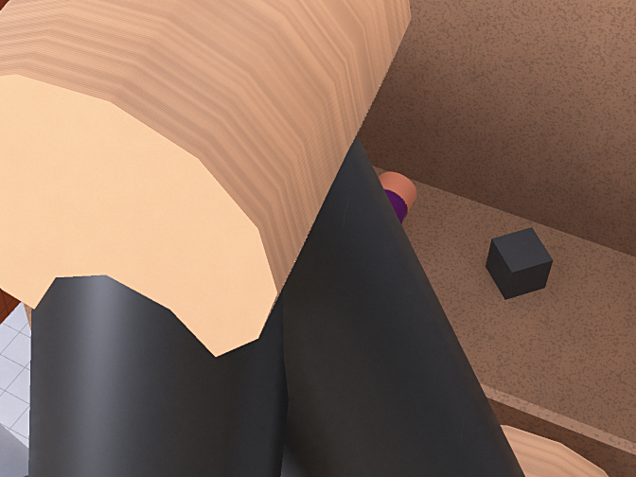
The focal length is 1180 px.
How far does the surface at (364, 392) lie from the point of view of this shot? 34.2 centimetres
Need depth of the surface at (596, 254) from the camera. 83.2 centimetres
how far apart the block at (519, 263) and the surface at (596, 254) 7.8 centimetres
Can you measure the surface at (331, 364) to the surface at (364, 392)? 1.6 centimetres
